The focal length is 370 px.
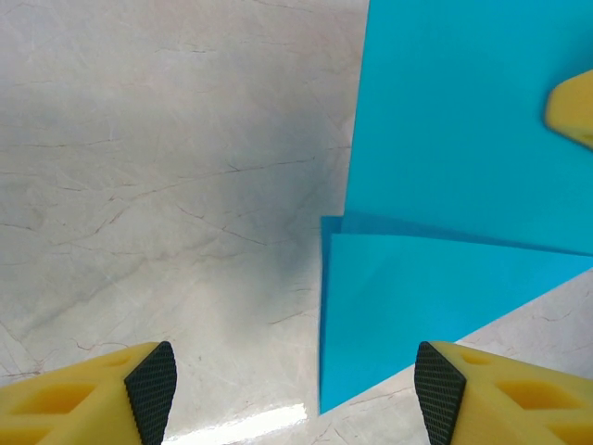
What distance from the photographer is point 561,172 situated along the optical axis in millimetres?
137

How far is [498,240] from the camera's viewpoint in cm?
14.5

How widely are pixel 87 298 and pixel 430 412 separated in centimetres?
16.7

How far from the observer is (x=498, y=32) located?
137mm

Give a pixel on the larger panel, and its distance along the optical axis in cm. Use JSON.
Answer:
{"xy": [462, 120], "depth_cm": 14.0}

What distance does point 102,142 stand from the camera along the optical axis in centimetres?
19.7

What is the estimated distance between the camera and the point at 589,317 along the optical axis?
0.427 m

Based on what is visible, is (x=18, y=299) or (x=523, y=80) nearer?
(x=523, y=80)

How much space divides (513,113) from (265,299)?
0.164 m

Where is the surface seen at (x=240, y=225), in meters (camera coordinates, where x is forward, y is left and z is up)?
(0.229, 0.032, -0.001)

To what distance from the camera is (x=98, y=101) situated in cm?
19.9

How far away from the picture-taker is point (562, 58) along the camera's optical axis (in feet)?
0.438

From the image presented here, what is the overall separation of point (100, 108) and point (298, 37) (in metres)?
0.155

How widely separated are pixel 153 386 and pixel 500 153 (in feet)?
0.464

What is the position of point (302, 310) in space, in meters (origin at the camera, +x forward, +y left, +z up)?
(0.241, -0.007, -0.057)

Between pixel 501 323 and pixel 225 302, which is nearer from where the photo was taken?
pixel 225 302

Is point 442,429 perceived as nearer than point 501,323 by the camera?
Yes

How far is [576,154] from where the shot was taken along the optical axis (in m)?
0.136
